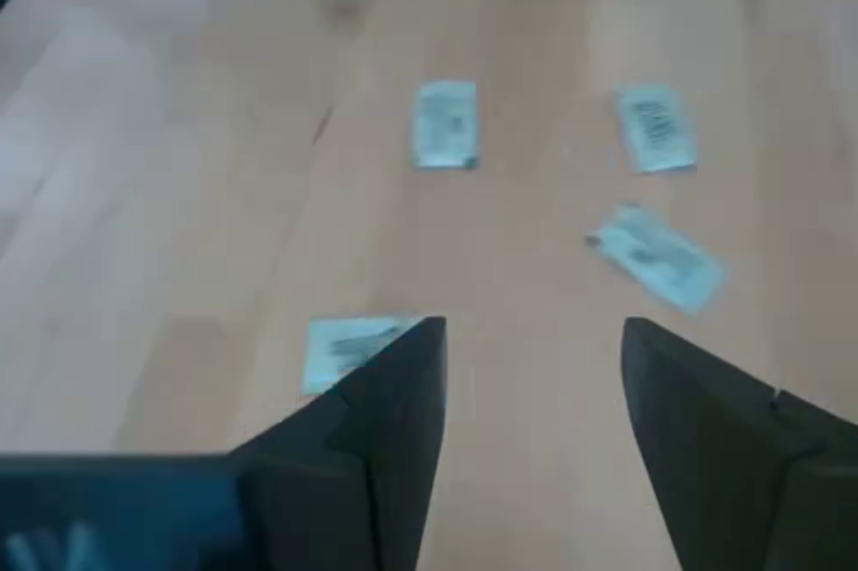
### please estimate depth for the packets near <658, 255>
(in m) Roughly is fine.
Approximately 0.28m.

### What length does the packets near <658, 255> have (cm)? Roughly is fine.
Approximately 6cm.

